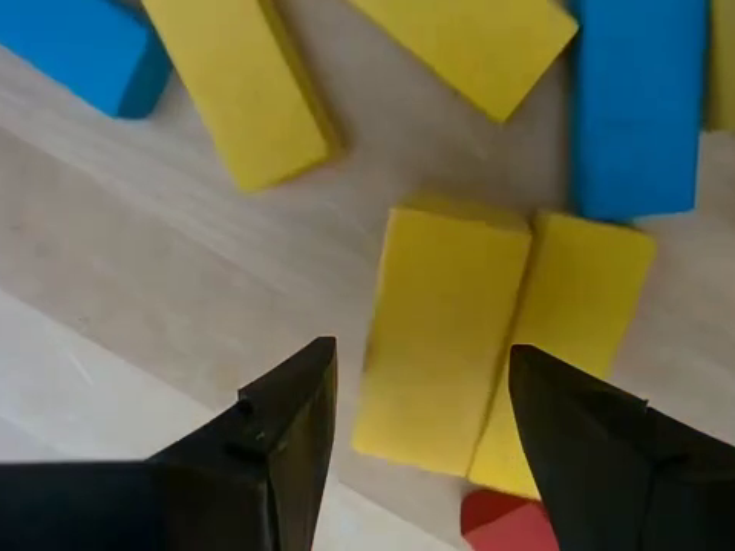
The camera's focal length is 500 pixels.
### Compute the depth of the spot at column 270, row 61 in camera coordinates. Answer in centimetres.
11.5 centimetres

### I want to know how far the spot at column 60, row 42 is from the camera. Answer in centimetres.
12.3 centimetres

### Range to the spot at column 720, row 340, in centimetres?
12.3 centimetres

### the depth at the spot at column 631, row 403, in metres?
0.073 metres

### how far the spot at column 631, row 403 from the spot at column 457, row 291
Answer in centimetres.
4.0 centimetres

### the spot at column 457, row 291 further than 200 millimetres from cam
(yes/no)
no

